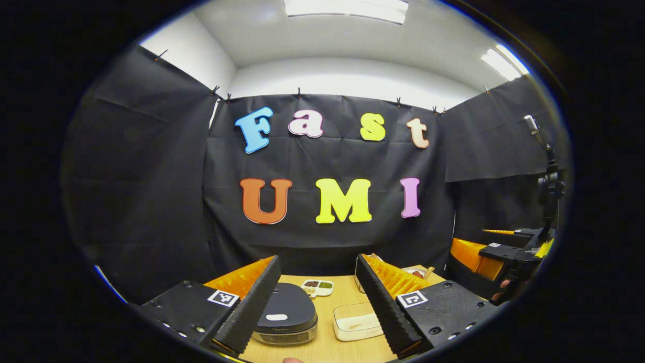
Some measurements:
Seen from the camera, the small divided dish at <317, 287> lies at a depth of 59 cm.
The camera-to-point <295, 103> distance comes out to 103 cm.
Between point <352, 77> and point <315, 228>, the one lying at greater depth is point <352, 77>.
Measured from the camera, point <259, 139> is 96 cm away.
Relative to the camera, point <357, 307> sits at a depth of 43 cm.
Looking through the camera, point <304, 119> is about 100 cm away.
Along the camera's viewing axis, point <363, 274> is 12 cm out.
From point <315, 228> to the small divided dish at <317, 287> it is 39 cm.
